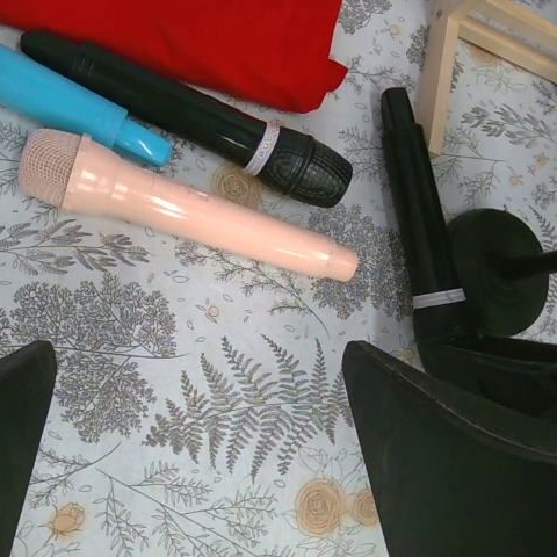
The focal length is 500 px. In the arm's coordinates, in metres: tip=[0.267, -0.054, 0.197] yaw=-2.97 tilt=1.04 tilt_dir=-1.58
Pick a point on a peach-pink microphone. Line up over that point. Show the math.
Peach-pink microphone: pixel (74, 174)
Spot straight below the gripper: (120, 351)
Offset right in the image ~ -0.036 m
Offset up in the image ~ 0.100 m
Image right, in the arm's axes = (cos(yaw), sin(yaw)) = (cos(-2.97), sin(-2.97)) = (-0.985, -0.171)
Image up, in the arm's axes = (-sin(yaw), cos(yaw)) = (0.171, -0.985)
Move = offset right * image right + offset up * image up = -0.036 * (-0.985, -0.171) + 0.100 * (0.171, -0.985) = (0.053, -0.092) m
New position = tip + move = (0.267, -0.054) + (0.053, -0.092) = (0.320, -0.146) m
Length of the move = sqrt(0.053**2 + (-0.092)**2) = 0.106 m
Already lined up (within 0.02 m)? 0.106 >= 0.02, so no
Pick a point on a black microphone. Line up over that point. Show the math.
Black microphone: pixel (280, 153)
Spot straight below the gripper: (120, 351)
Offset right in the image ~ 0.096 m
Offset up in the image ~ 0.132 m
Image right, in the arm's axes = (cos(yaw), sin(yaw)) = (cos(-2.97), sin(-2.97)) = (-0.985, -0.171)
Image up, in the arm's axes = (-sin(yaw), cos(yaw)) = (0.171, -0.985)
Move = offset right * image right + offset up * image up = 0.096 * (-0.985, -0.171) + 0.132 * (0.171, -0.985) = (-0.072, -0.146) m
New position = tip + move = (0.267, -0.054) + (-0.072, -0.146) = (0.195, -0.200) m
Length of the move = sqrt((-0.072)**2 + (-0.146)**2) = 0.163 m
Already lined up (within 0.02 m)? 0.163 >= 0.02, so no
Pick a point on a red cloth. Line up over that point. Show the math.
Red cloth: pixel (241, 46)
Spot straight below the gripper: (120, 351)
Offset right in the image ~ 0.073 m
Offset up in the image ~ 0.210 m
Image right, in the arm's axes = (cos(yaw), sin(yaw)) = (cos(-2.97), sin(-2.97)) = (-0.985, -0.171)
Image up, in the arm's axes = (-sin(yaw), cos(yaw)) = (0.171, -0.985)
Move = offset right * image right + offset up * image up = 0.073 * (-0.985, -0.171) + 0.210 * (0.171, -0.985) = (-0.036, -0.219) m
New position = tip + move = (0.267, -0.054) + (-0.036, -0.219) = (0.231, -0.273) m
Length of the move = sqrt((-0.036)**2 + (-0.219)**2) = 0.222 m
Already lined up (within 0.02 m)? 0.222 >= 0.02, so no
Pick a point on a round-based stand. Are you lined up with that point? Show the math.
Round-based stand: pixel (491, 237)
Spot straight below the gripper: (120, 351)
Offset right in the image ~ 0.293 m
Offset up in the image ~ 0.094 m
Image right, in the arm's axes = (cos(yaw), sin(yaw)) = (cos(-2.97), sin(-2.97)) = (-0.985, -0.171)
Image up, in the arm's axes = (-sin(yaw), cos(yaw)) = (0.171, -0.985)
Move = offset right * image right + offset up * image up = 0.293 * (-0.985, -0.171) + 0.094 * (0.171, -0.985) = (-0.273, -0.143) m
New position = tip + move = (0.267, -0.054) + (-0.273, -0.143) = (-0.006, -0.197) m
Length of the move = sqrt((-0.273)**2 + (-0.143)**2) = 0.308 m
Lined up (within 0.02 m)? 0.308 >= 0.02, so no
